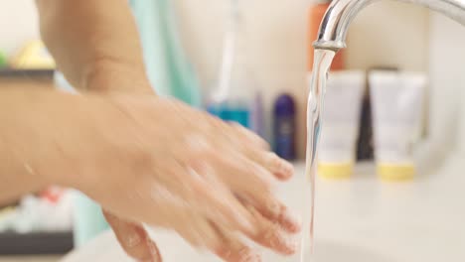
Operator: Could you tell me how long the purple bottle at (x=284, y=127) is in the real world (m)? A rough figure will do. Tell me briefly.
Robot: Approximately 0.1m.
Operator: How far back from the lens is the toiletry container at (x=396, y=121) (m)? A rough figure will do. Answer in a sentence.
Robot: The camera is 1.2m from the toiletry container at (x=396, y=121).
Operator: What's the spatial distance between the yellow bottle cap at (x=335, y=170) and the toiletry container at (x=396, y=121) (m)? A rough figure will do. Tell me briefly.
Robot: About 0.1m apart.
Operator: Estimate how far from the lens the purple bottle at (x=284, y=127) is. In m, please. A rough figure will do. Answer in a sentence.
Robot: The purple bottle at (x=284, y=127) sits about 1.4m away.
